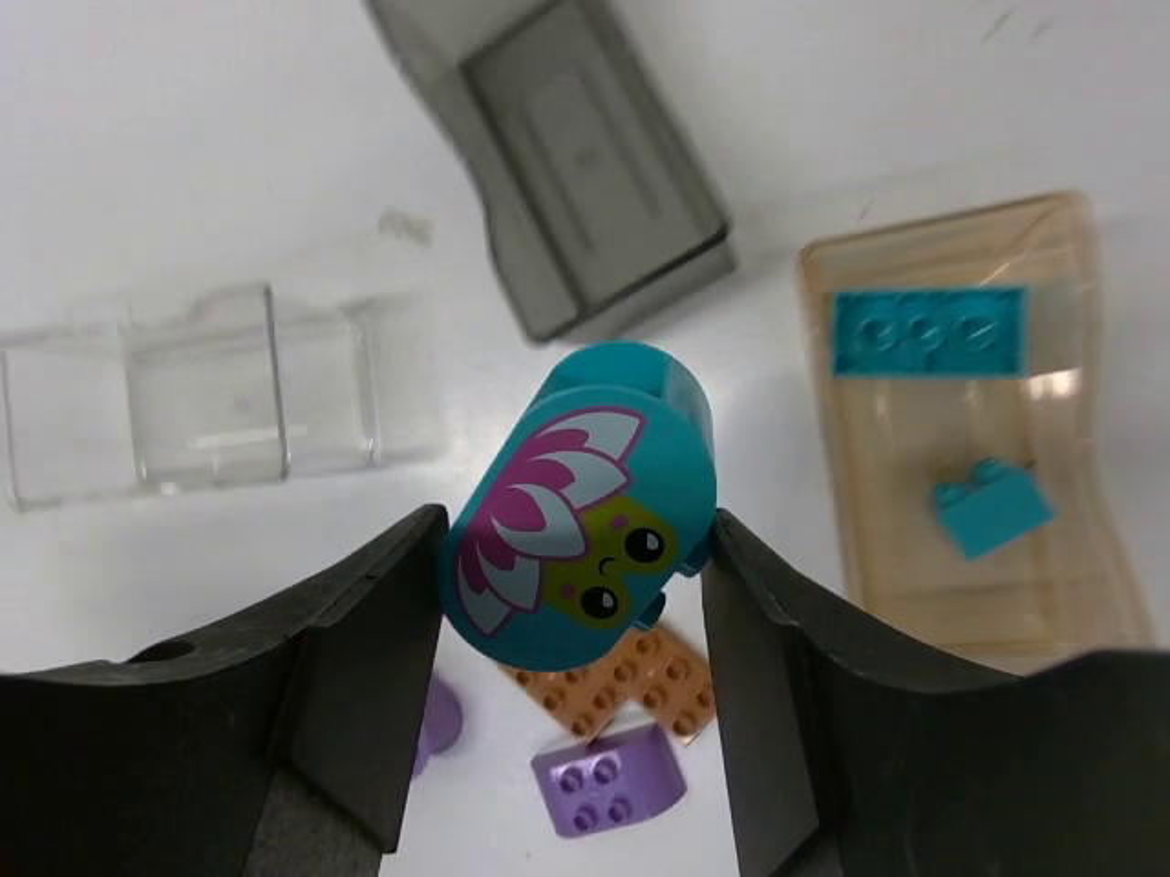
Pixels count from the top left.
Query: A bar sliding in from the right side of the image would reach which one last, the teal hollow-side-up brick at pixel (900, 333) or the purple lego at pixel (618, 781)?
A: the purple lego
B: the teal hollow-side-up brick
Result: A: the purple lego
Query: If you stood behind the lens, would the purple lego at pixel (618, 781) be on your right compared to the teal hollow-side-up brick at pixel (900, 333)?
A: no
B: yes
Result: A: no
